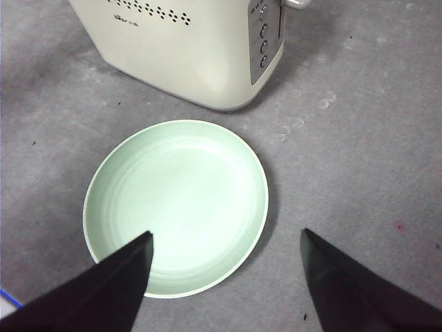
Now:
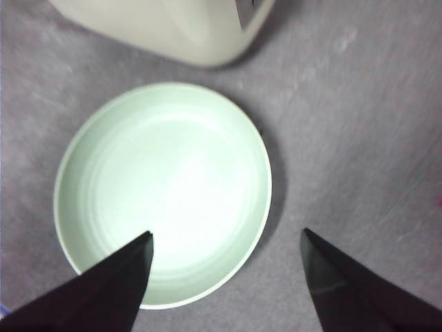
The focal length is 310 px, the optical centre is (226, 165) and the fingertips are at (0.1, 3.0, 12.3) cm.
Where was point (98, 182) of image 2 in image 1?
[120, 194]
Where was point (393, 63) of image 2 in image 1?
[363, 121]
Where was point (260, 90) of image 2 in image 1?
[260, 132]
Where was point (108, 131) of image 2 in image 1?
[134, 153]
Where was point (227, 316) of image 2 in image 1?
[224, 313]
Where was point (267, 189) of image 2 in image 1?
[264, 206]
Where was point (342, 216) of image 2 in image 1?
[323, 233]
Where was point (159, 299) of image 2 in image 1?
[167, 291]
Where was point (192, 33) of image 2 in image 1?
[215, 82]
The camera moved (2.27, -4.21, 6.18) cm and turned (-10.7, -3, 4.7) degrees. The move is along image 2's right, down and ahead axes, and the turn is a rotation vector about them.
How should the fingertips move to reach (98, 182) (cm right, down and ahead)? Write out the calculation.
Match in image 1: (120, 194)
Lens distortion: small
With the camera's turn undone = (120, 194) rotated by (10.7, 3, -4.7) degrees = (138, 144)
Disparity in x = 138 − 98 = 40 px
Pixels from centre = 138 − 226 = -88 px
Depth = (focal length × move right − pixels from centre × move ahead) / disparity = (310 × 2.27 − (-88) × 6.18) / 40 = (703.7 − (-543.84)) / 40 = 1247.54 / 40 = 31.2 cm
Right of the camera = (x − centre x) × depth / focal length = (98 − 226) × 31.2 / 310 = -12.9 cm
Down from the camera = (y − centre y) × depth / focal length = (182 − 165) × 31.2 / 310 = 1.7 cm
From the fingertips = (right, down, depth) − fingertips = (-12.9, 1.7, 31.2) − (0.1, 3.0, 12.3) = (-13.0, -1.3, 18.9) cm
Is that point where the fingertips would close? no
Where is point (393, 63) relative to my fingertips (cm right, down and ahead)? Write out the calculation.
Match in image 1: (363, 121)
Lens distortion: small, but the parallax is too slight for a reliable depth
Depth by eye ≈ 29.0 cm
Right of the camera ≈ 15.4 cm
Down from the camera ≈ -9.4 cm
From the fingertips = (right, down, depth) − fingertips = (15.4, -9.4, 29.0) − (0.1, 3.0, 12.3) = (15.3, -12.4, 16.7) cm
Is that point where the fingertips would close? no
